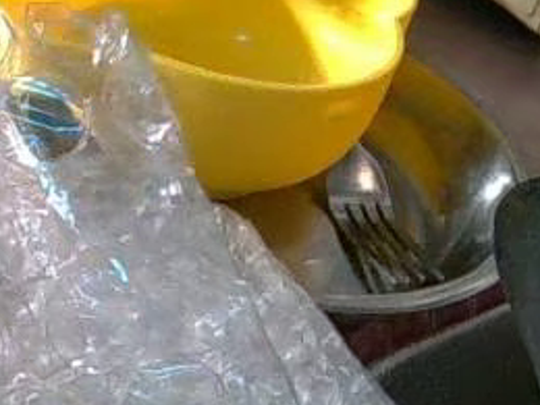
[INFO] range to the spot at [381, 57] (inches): 10.3
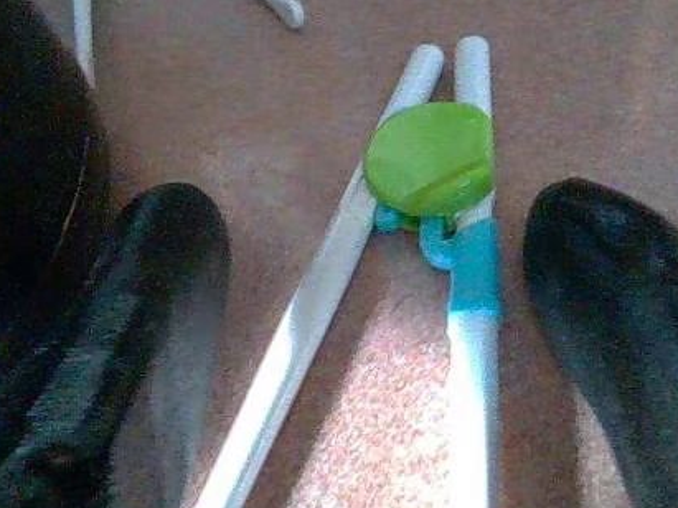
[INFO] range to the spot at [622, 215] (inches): 3.1
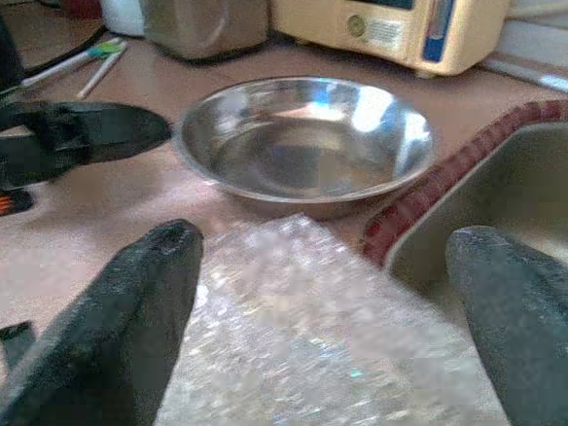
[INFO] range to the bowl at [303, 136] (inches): 11.0
